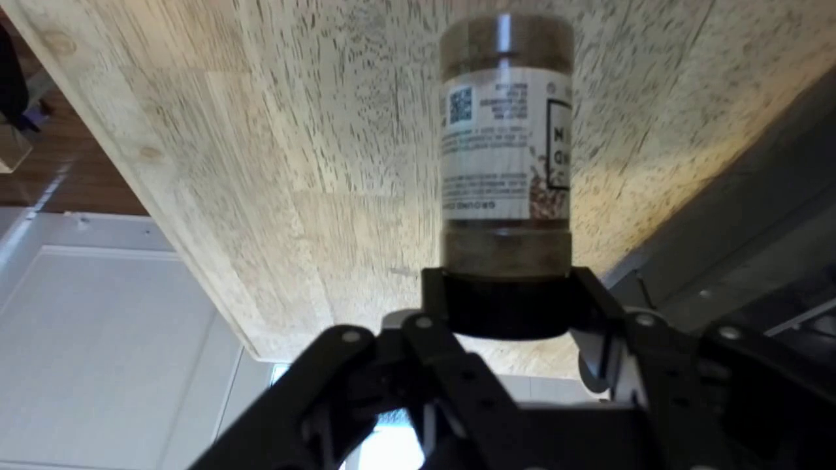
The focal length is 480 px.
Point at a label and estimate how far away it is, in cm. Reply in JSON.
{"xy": [506, 105], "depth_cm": 14.4}
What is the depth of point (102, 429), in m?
1.615
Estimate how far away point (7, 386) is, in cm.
168.1
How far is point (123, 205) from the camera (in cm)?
204.5
